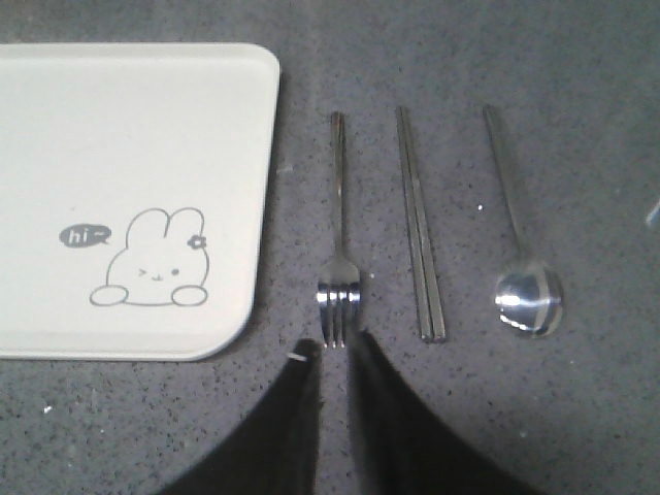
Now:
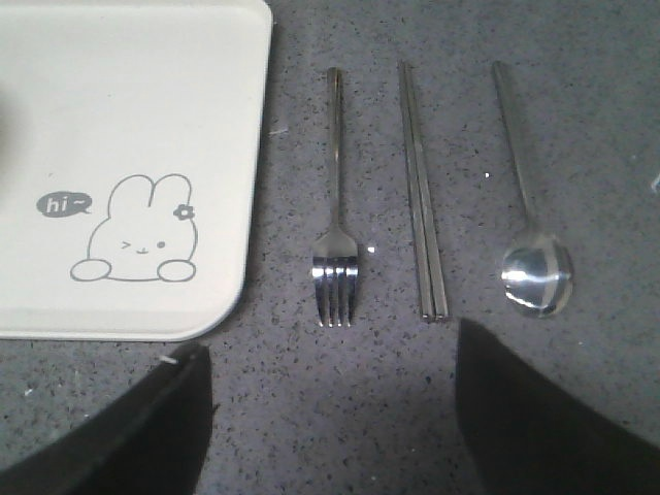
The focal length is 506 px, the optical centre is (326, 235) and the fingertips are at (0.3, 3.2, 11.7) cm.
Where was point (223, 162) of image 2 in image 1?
[233, 196]
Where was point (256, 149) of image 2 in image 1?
[264, 184]
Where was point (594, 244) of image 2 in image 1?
[583, 270]
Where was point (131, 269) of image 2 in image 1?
[147, 295]
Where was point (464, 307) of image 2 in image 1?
[461, 329]
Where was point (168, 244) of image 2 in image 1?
[182, 272]
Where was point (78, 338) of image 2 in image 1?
[96, 359]
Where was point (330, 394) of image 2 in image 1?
[334, 410]
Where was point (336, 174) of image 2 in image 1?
[339, 207]
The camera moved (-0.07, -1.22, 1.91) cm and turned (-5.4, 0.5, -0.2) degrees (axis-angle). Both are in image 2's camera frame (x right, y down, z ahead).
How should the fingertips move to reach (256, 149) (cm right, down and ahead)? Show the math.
Match in image 1: (264, 184)
Lens distortion: small
Corrected for the turn = (264, 184) rotated by (5.4, -0.5, 0.2) degrees = (259, 135)
Disparity in y = 135 - 149 = -14 px
Pixels from centre = 135 - 235 = -100 px
Depth = (focal length * move down - pixels from centre * move ahead) / disparity = (506 * (-1.22) - (-100) * 1.91) / (-14) = (-617.32 - (-191)) / (-14) = -426.32 / (-14) = 30.5 cm
Right of the camera = (x - centre x) * depth / focal length = (256 - 326) * 30.5 / 506 = -4.2 cm
Down from the camera = (y - centre y) * depth / focal length = (149 - 235) * 30.5 / 506 = -5.2 cm
Offset = (right, down, depth) - fingertips = (-4.2, -5.2, 30.5) - (0.3, 3.2, 11.7) = (-4.5, -8.4, 18.8) cm
If I closed now, would that point be between the fingertips? no
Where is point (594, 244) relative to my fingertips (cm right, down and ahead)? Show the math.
Match in image 1: (583, 270)
Lens distortion: small
Corrected for the turn = (583, 270) rotated by (5.4, -0.5, 0.2) degrees = (577, 223)
Disparity in y = 223 - 244 = -21 px
Pixels from centre = 223 - 235 = -12 px
Depth = (focal length * move down - pixels from centre * move ahead) / disparity = (506 * (-1.22) - (-12) * 1.91) / (-21) = (-617.32 - (-22.92)) / (-21) = -594.4 / (-21) = 28.3 cm
Right of the camera: about 14.8 cm
Down from the camera: about 0.5 cm
Offset = (right, down, depth) - fingertips = (14.8, 0.5, 28.3) - (0.3, 3.2, 11.7) = (14.5, -2.7, 16.6) cm
If I closed now, would that point be between the fingertips? no
